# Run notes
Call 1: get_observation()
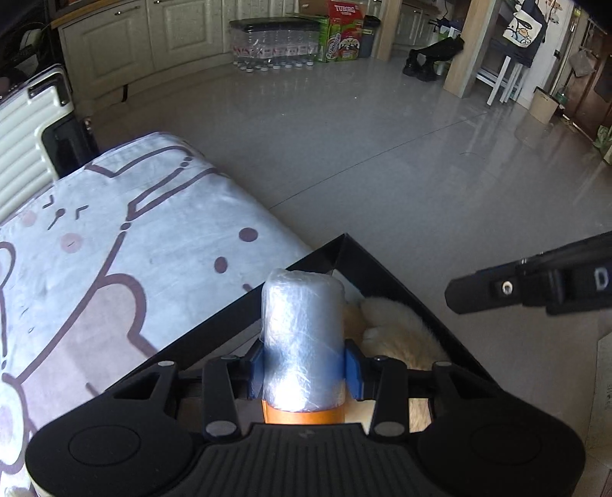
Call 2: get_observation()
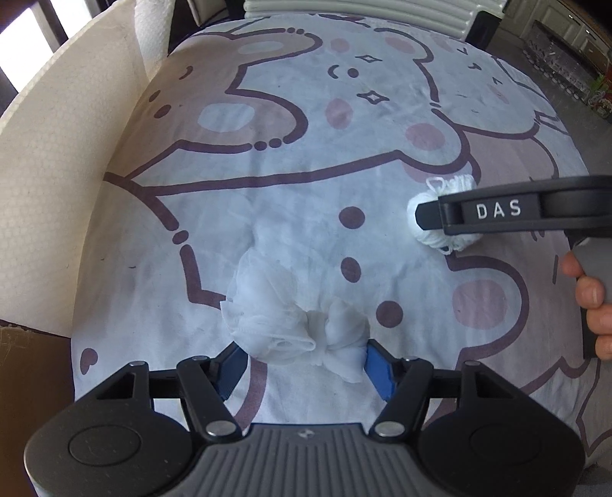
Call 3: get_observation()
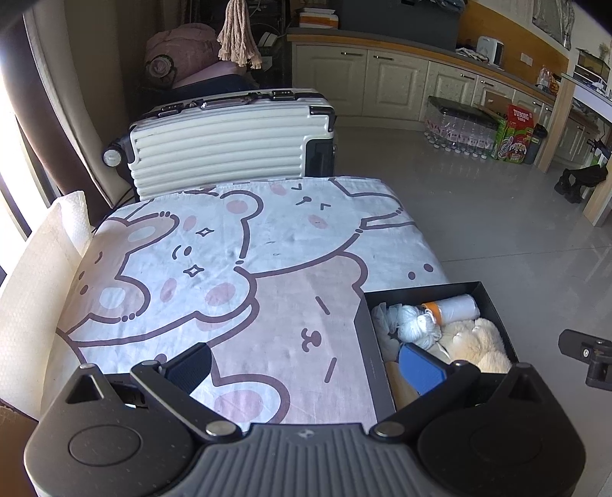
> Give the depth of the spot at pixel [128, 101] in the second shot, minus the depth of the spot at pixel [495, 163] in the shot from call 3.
-98.5 centimetres.
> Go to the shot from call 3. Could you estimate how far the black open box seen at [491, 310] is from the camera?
Approx. 34.8 centimetres.
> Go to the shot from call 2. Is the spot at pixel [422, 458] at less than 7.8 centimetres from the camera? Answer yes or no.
Yes.
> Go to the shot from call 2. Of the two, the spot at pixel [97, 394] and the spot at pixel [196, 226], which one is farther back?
The spot at pixel [196, 226].
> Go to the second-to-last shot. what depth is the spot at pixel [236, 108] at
Approx. 26.3 centimetres.
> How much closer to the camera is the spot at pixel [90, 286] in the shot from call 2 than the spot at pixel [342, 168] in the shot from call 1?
42.4 centimetres.
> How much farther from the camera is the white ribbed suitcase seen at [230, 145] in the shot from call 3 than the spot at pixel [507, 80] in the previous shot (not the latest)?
23.7 centimetres.
